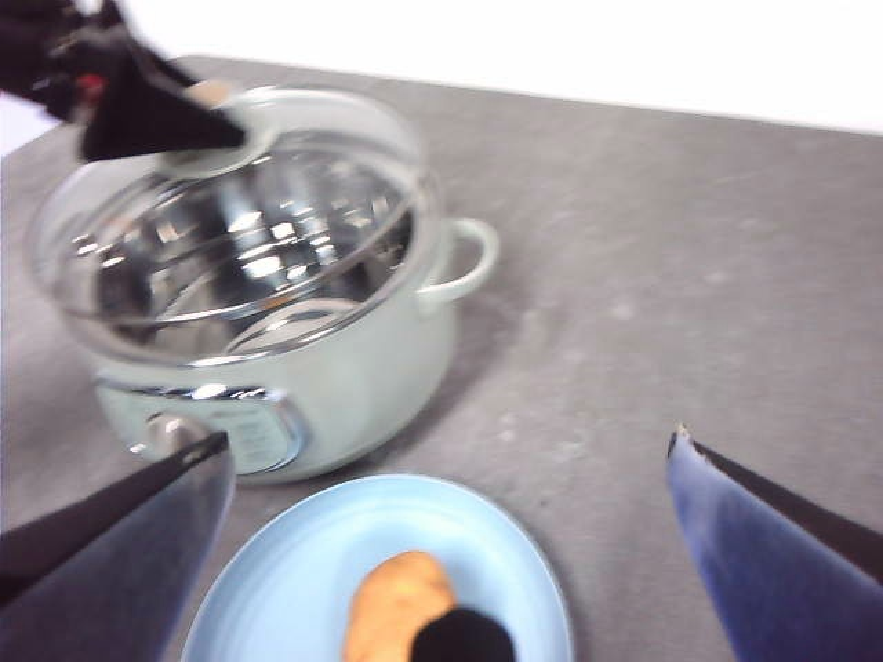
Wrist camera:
Which way, rightward or leftward in the camera's view, must the lid at pixel (250, 222) be slid to knock into the potato at pixel (398, 604)? rightward
If this photo were flipped upside down, would the potato at pixel (398, 604) appear below the steamer at pixel (360, 364)? no
From the camera's view, which side of the potato at pixel (398, 604) faces away from the lid at pixel (250, 222), right or left, so a sideways reach there won't hit the lid at pixel (250, 222)? right
With a dark bar growing down from the image's top, would the steamer at pixel (360, 364) stay uncovered longer than the lid at pixel (250, 222)? yes
Say the plate at pixel (297, 566) is blown leftward. Does it drift toward the middle or the edge of the image? the edge
